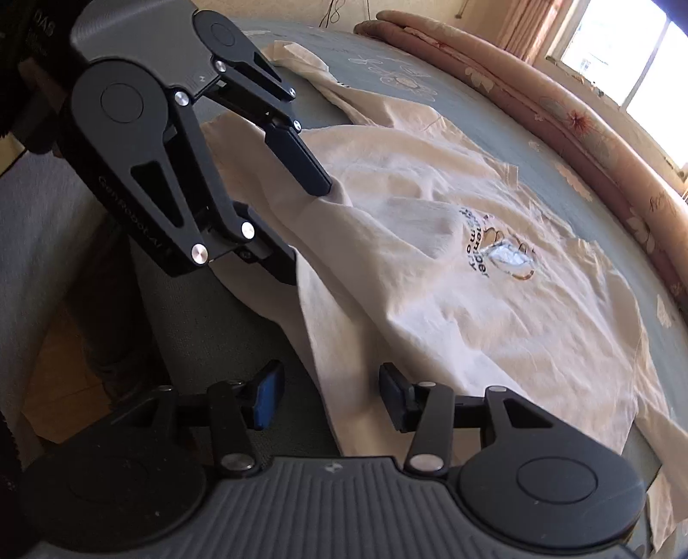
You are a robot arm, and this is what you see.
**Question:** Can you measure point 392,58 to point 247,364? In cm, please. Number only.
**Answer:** 98.4

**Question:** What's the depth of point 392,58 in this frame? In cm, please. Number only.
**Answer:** 75.8

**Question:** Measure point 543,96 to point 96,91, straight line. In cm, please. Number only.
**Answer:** 110.2

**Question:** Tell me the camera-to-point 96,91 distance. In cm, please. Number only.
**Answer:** 6.5

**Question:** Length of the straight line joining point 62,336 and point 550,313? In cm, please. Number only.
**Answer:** 97.7

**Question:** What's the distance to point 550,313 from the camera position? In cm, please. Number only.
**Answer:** 24.6

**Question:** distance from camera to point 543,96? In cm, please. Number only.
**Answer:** 68.3

